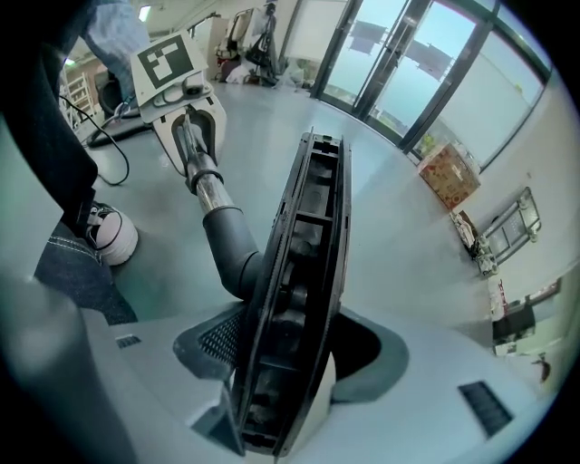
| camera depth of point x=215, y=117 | 0.157 m. |
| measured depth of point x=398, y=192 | 0.536 m. |
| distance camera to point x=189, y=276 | 0.173 m. |
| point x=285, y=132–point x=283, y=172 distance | 0.314 m. |
